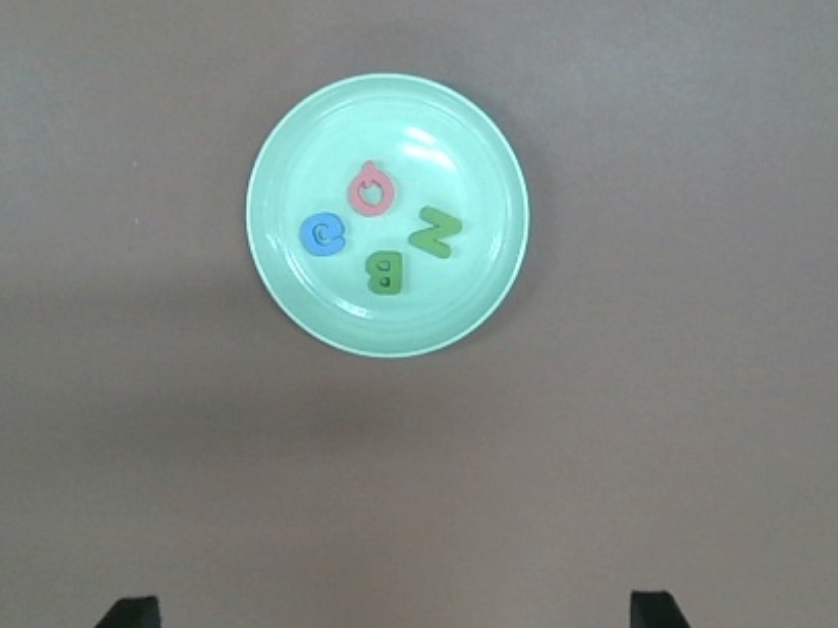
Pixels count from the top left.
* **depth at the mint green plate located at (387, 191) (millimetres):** 574
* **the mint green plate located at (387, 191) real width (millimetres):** 197
